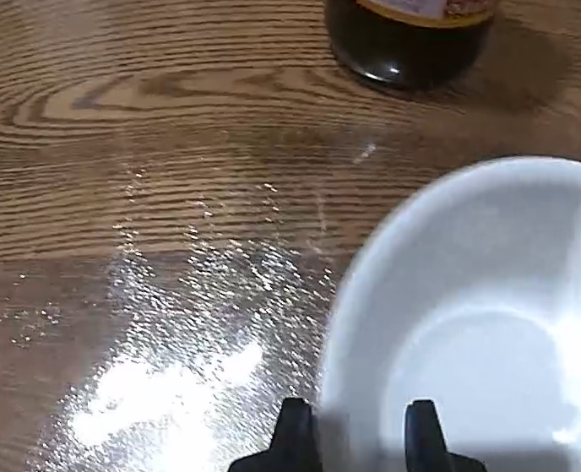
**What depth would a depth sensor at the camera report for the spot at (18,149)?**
17.6 cm

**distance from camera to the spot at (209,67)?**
19.2 cm

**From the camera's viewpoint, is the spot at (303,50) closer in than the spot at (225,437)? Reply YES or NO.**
NO

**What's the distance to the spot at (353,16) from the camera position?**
16.3 cm

